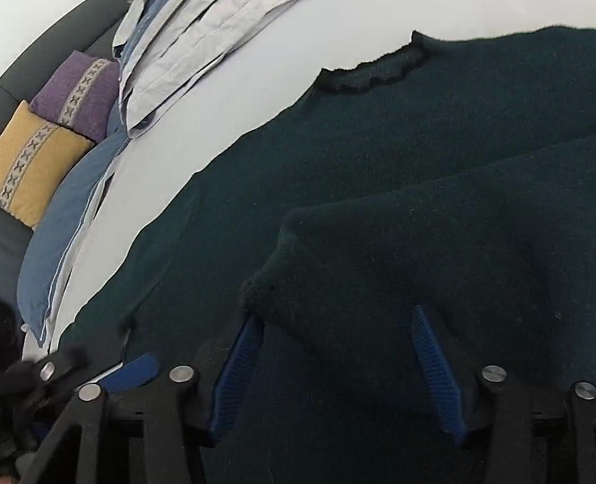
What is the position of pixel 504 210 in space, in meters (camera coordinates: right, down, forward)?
(0.076, -0.011, 0.106)

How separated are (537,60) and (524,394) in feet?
0.504

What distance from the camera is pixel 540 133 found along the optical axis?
106mm

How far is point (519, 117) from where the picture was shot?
0.114 meters

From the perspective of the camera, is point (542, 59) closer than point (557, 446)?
No

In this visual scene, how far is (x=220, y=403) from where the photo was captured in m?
0.076

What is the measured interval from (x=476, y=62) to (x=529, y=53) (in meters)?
0.031

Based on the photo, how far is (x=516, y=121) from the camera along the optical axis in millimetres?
114

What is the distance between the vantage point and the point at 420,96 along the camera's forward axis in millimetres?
152

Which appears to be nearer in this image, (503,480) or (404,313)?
(503,480)

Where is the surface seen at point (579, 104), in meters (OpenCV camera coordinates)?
(0.121, -0.059, 0.096)

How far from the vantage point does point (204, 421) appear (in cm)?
6.8

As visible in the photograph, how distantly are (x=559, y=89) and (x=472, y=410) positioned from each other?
140 millimetres

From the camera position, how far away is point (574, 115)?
9.7cm

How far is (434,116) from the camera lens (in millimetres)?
141

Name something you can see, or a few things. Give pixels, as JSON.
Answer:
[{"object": "cuff", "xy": [271, 288]}]

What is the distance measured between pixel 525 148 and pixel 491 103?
3.0cm

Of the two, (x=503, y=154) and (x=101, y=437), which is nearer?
(x=101, y=437)
